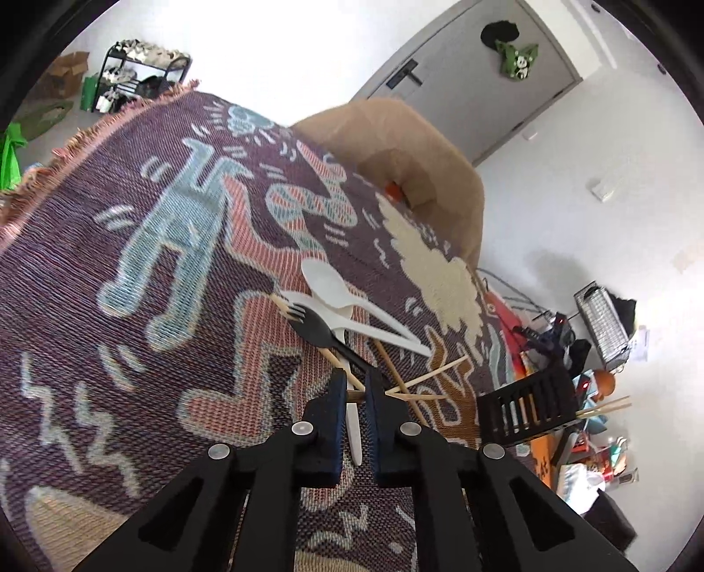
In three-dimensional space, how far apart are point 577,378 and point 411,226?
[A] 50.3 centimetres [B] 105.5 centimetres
A
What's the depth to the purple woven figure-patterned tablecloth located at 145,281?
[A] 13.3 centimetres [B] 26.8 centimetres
A
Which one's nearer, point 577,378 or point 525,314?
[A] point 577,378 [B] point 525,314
A
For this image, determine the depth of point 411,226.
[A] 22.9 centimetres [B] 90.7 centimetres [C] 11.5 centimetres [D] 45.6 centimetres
D
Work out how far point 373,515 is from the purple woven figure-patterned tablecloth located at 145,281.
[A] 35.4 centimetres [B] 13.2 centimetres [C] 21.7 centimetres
C
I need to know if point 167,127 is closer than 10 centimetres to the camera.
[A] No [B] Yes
A
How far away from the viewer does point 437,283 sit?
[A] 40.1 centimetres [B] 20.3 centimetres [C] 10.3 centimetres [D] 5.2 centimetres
A
